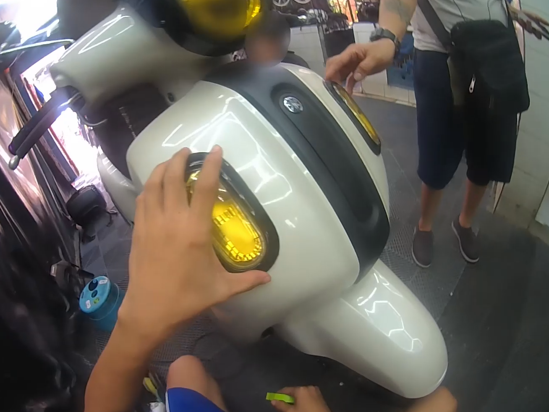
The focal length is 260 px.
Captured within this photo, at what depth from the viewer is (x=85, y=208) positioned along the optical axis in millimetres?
1770

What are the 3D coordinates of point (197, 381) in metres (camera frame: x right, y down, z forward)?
(-0.186, 0.442, 0.522)

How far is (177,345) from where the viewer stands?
0.933 meters

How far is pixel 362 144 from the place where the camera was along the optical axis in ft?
1.214

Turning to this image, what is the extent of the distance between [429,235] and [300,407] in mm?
1000

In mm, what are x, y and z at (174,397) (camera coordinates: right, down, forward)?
(-230, 461, 462)

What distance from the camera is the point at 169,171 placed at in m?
0.231

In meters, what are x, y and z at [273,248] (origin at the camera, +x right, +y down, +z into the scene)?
(0.000, 0.047, 0.281)

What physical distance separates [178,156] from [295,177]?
0.418ft

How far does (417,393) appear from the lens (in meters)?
0.336

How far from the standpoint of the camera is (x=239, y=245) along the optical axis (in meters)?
0.264

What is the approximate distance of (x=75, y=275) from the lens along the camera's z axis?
120.2cm

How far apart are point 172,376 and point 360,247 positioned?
0.579 meters

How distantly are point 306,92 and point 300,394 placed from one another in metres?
0.521

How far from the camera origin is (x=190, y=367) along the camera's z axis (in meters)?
0.549

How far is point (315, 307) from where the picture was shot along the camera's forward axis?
0.406 meters
